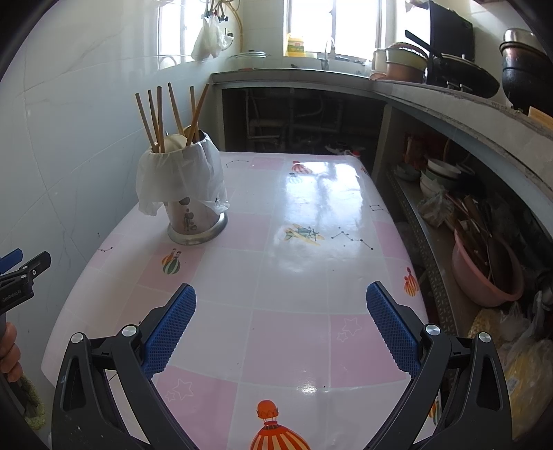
Distance of the tablecloth near (294, 277) from the lens in centimetres? Answer: Estimated at 29.9 centimetres.
From the camera, how far is point (454, 242) in centimetres? Answer: Roughly 50.6 centimetres.
the camera and point (370, 156) less than 230 centimetres apart? Answer: yes
Let me know whether point (165, 238) is farther from the camera than 50 centimetres. Answer: no
Compute the depth of point (266, 116) in camera coordinates. Report lengths in centimetres. Answer: Point (266, 116) sits about 159.5 centimetres away.
